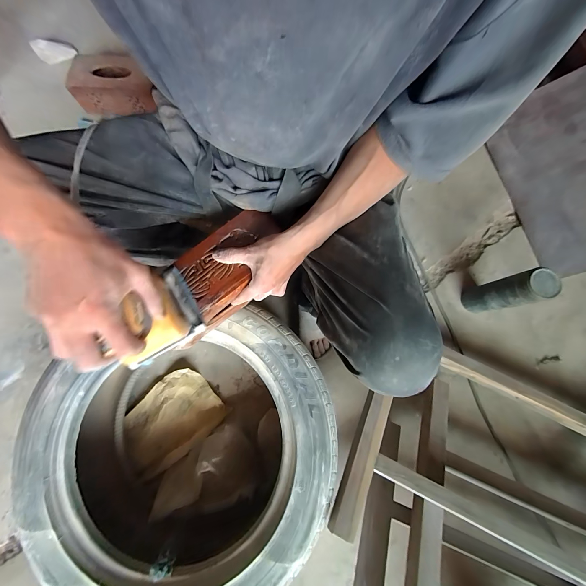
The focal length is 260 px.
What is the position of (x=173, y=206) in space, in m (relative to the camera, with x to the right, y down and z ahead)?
(-0.197, -0.144, 0.441)

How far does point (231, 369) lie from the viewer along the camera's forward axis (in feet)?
2.298

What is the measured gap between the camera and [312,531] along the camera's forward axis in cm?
44.8

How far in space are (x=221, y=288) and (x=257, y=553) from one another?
45.5 cm

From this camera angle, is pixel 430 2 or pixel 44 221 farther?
pixel 44 221

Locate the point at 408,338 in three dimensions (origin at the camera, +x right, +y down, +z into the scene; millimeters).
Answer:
(112, 44, 255)

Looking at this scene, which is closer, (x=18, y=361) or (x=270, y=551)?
(x=270, y=551)

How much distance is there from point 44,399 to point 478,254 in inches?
41.82

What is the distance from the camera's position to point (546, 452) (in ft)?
2.235

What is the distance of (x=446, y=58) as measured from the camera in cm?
21.0

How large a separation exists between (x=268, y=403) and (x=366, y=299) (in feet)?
1.617

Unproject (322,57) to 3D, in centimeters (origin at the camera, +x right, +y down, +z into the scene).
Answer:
(2.3, -18.2, 20.7)

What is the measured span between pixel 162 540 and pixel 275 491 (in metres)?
0.327

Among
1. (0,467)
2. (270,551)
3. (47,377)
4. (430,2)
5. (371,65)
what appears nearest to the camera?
(430,2)

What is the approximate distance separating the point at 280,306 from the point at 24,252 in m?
0.544

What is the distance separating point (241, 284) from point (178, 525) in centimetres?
59.4

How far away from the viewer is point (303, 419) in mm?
480

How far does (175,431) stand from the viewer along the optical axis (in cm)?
67.7

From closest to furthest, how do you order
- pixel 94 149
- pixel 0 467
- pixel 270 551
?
pixel 94 149 < pixel 270 551 < pixel 0 467

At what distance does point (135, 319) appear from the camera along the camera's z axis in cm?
27.6

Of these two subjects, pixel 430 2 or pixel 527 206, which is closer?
pixel 430 2

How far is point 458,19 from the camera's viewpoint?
0.185 meters

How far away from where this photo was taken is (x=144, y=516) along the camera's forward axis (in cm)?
60.0
